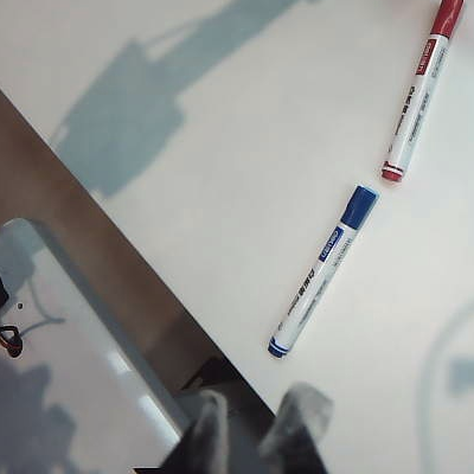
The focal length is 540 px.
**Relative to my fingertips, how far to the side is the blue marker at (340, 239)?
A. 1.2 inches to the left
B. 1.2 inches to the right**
B

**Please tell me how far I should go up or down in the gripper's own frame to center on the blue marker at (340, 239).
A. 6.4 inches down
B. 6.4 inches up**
A

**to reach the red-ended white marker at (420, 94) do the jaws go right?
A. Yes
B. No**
A

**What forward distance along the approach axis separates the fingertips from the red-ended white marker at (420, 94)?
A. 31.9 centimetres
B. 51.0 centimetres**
A

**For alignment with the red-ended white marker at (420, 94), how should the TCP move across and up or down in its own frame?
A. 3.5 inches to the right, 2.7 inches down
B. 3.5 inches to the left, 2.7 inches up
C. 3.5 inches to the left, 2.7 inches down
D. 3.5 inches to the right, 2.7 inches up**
A

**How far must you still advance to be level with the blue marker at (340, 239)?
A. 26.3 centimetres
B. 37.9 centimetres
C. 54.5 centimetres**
A

